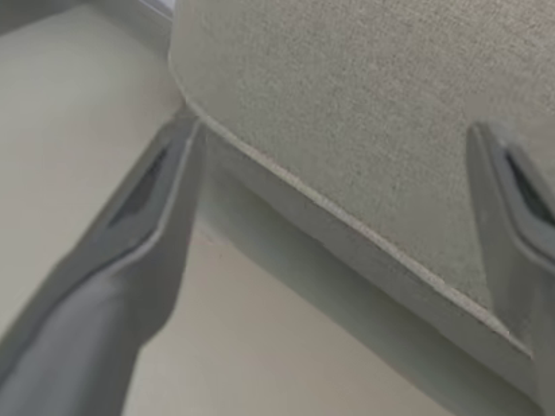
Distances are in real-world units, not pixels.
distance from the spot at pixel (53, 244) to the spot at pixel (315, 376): 194 mm
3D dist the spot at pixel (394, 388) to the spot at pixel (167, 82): 316 mm
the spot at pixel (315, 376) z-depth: 435 mm
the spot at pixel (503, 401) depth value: 442 mm
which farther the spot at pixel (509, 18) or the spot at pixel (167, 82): The spot at pixel (167, 82)
